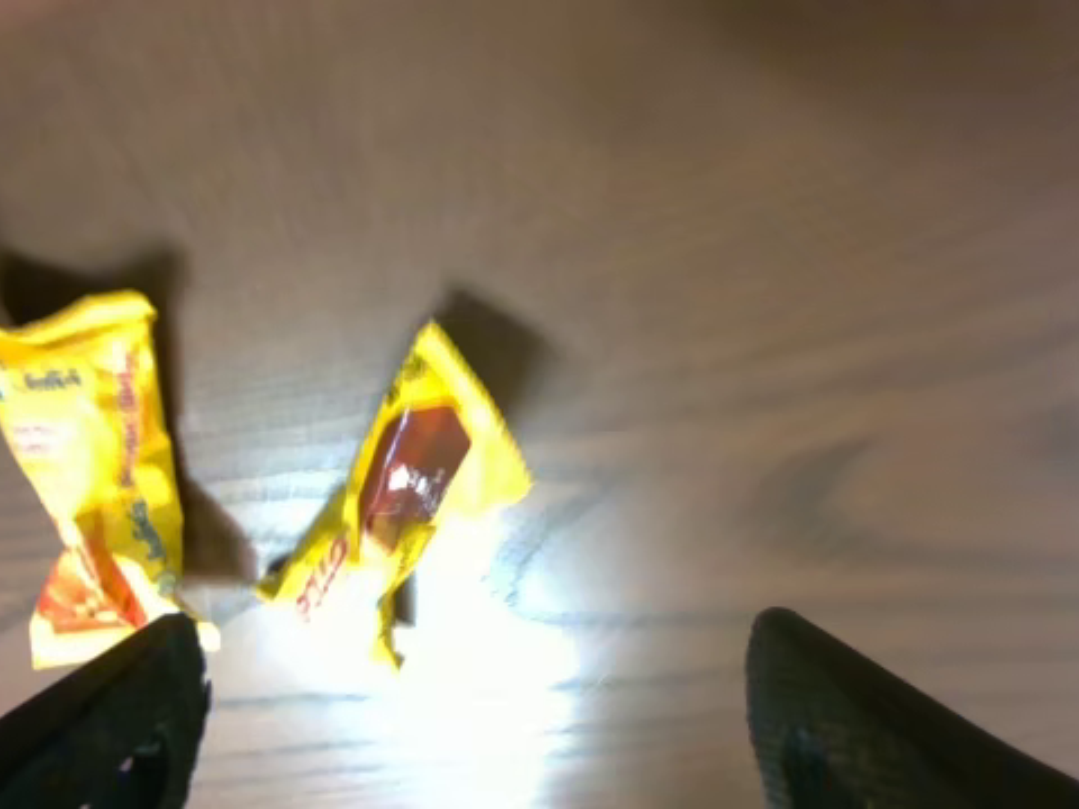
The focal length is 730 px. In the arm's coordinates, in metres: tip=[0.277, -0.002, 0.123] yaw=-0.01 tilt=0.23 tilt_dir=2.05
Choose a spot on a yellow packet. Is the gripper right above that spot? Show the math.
Yellow packet: at (439, 470)
Spot straight below the gripper: (510, 447)
Error right in the picture ~ -0.020 m
Error up in the picture ~ -0.008 m
Picture right, in the arm's axes = (cos(yaw), sin(yaw)) = (cos(-0.01), sin(-0.01)) = (1.000, -0.010)
Picture up, in the arm's axes = (-sin(yaw), cos(yaw)) = (0.010, 1.000)
Move = error right * picture right + error up * picture up = -0.020 * (1.000, -0.010) + (-0.008) * (0.010, 1.000) = (-0.020, -0.008) m
Target = tip + move = (0.277, -0.002) + (-0.020, -0.008) = (0.257, -0.010) m
Length of the move = sqrt((-0.020)**2 + (-0.008)**2) = 0.022 m
Lined up (within 0.02 m)? 0.022 >= 0.02, so no
